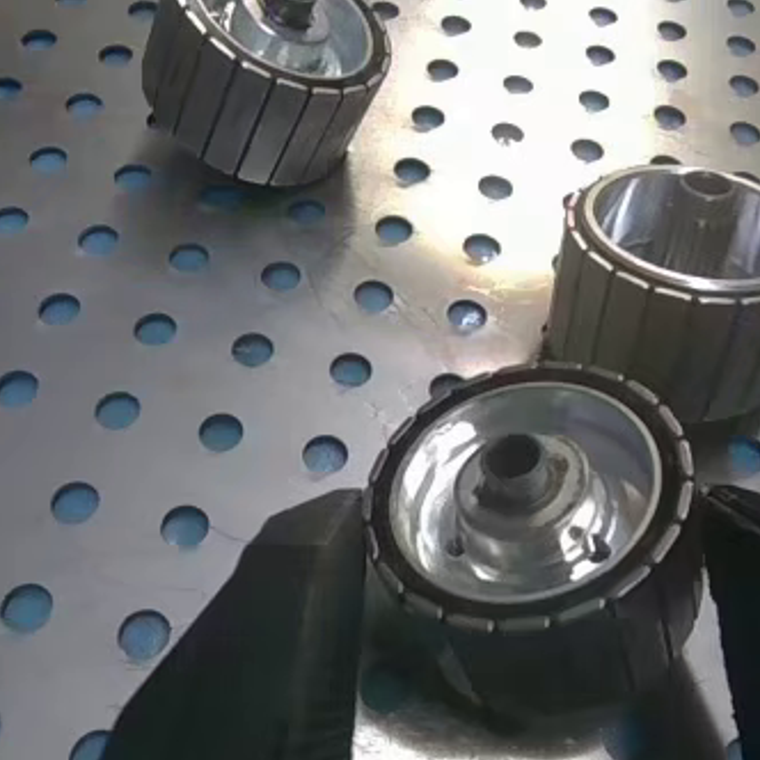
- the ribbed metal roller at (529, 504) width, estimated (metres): 0.035
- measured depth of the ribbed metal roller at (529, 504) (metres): 0.097
